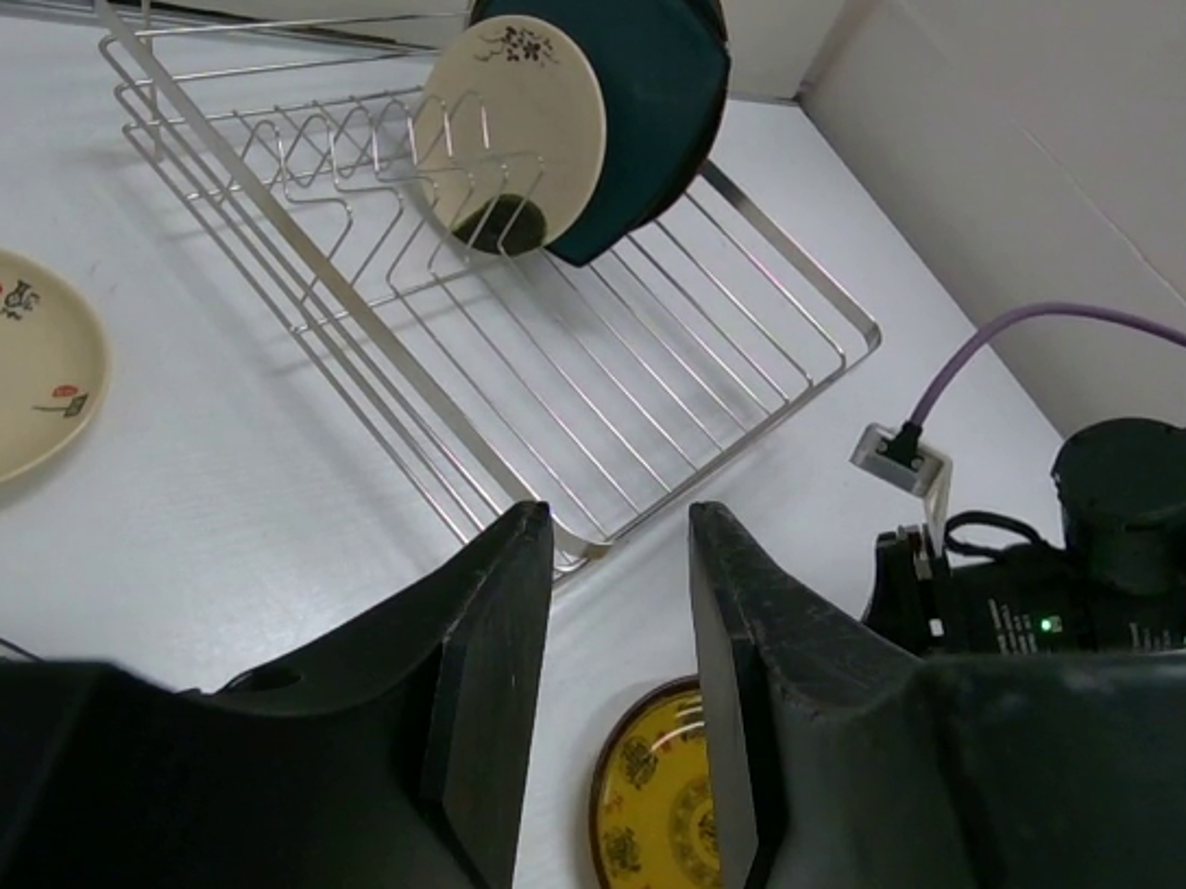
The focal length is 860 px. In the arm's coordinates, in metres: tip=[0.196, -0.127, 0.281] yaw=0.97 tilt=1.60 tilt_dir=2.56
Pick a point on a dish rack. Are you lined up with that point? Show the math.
Dish rack: pixel (591, 388)
Spot straight below the gripper: (334, 877)
Error right in the picture ≈ 0.097 m
Error up in the picture ≈ 0.308 m
Picture right, in the arm's axes = (cos(yaw), sin(yaw)) = (cos(0.97), sin(0.97)) = (0.565, 0.825)
Picture up, in the arm's axes = (-sin(yaw), cos(yaw)) = (-0.825, 0.565)
Move = error right × picture right + error up × picture up = 0.097 × (0.565, 0.825) + 0.308 × (-0.825, 0.565) = (-0.199, 0.254) m
Target = tip + move = (0.196, -0.127) + (-0.199, 0.254) = (-0.003, 0.127) m
Distance to move = √((-0.199)² + 0.254²) = 0.323 m
Lined up (within 0.02 m)? 0.323 ≥ 0.02, so no
